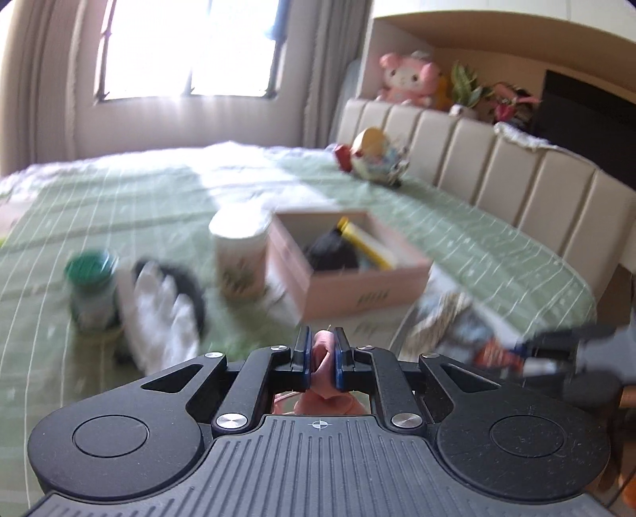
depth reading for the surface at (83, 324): 24.4 cm.
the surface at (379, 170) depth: 103.0 cm.
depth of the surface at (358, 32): 192.9 cm.
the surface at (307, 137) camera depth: 227.7 cm.
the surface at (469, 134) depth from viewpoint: 93.6 cm.
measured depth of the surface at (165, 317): 29.4 cm.
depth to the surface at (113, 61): 135.2 cm.
